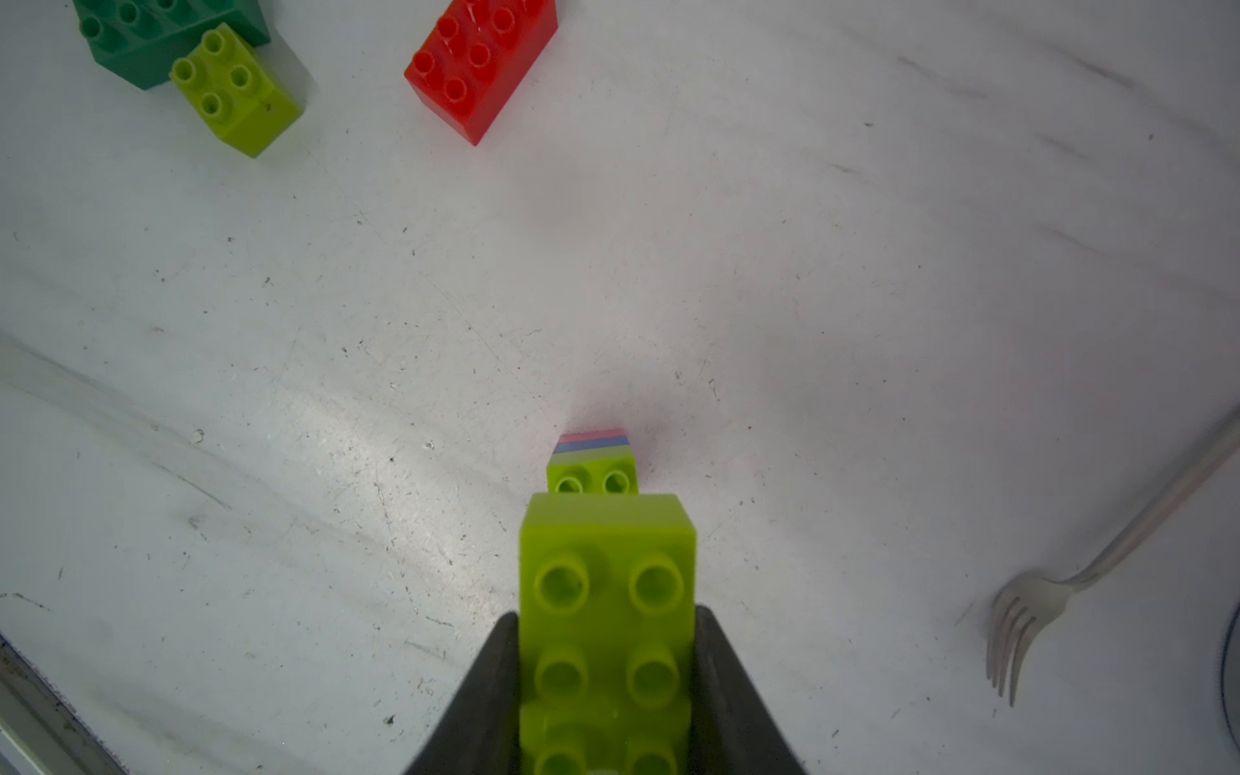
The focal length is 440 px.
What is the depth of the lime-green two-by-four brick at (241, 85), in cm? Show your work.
True size ≈ 3.2 cm
Edges: (202, 118), (263, 67)
Apparent size = sqrt((263 - 202)^2 + (118 - 67)^2) = 80 px
Depth = focal length * true size / apparent size = 440 * 3.2 / 80 = 17.6 cm
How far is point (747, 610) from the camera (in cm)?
21.7
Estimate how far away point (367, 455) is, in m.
0.21
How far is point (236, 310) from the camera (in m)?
0.20
